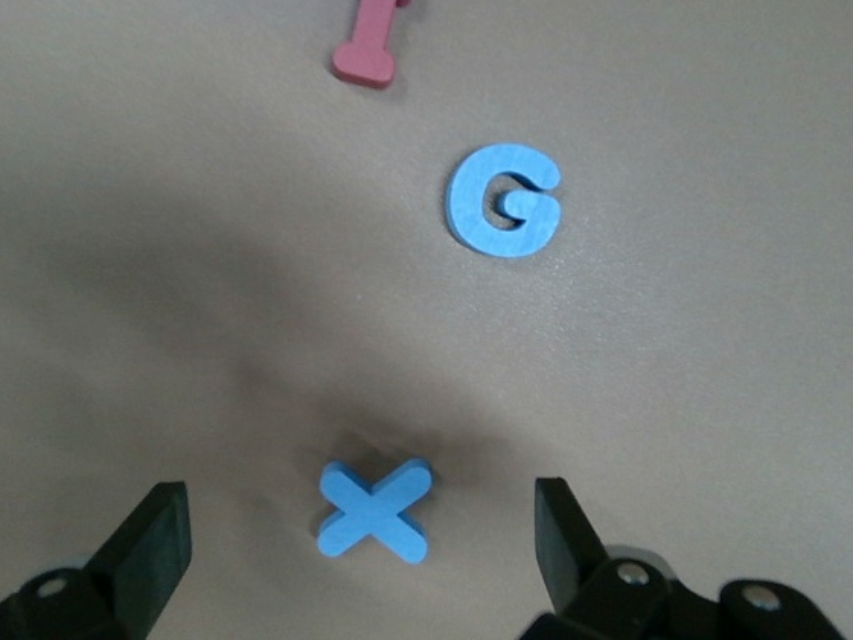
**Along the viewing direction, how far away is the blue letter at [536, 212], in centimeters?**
16.1

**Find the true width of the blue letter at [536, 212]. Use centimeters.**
3.0

